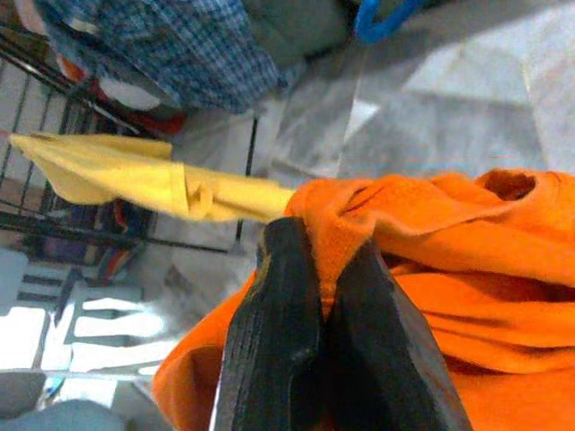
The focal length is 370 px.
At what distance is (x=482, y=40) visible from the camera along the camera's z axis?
0.84 m

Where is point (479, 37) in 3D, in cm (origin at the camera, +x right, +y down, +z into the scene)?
(44.4, -41.6, 84.4)

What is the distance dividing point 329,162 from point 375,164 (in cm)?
15.8

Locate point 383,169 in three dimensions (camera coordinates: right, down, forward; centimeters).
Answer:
(23.8, -11.6, 92.8)

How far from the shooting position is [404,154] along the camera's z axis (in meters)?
0.90

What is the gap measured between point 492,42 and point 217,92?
0.63m

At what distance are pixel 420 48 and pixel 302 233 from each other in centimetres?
101.8

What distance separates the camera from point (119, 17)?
590mm

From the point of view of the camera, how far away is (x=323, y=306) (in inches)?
2.68

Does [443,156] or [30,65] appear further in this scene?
[30,65]

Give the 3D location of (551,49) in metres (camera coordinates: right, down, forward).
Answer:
(0.540, -0.340, 0.745)

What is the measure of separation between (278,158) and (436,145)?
1.736 ft

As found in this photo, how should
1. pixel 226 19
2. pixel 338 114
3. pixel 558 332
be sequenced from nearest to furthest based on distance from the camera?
1. pixel 558 332
2. pixel 226 19
3. pixel 338 114

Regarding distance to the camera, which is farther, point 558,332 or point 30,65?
point 30,65

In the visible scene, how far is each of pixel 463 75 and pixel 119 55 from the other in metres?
0.75

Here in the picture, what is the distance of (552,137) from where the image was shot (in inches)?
27.72

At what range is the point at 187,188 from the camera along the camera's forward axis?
666 mm

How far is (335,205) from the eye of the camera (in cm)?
7.8

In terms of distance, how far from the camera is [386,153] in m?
0.93

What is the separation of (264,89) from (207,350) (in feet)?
2.50

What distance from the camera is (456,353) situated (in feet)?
0.29

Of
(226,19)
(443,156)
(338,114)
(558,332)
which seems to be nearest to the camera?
(558,332)

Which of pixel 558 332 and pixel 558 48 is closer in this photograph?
pixel 558 332
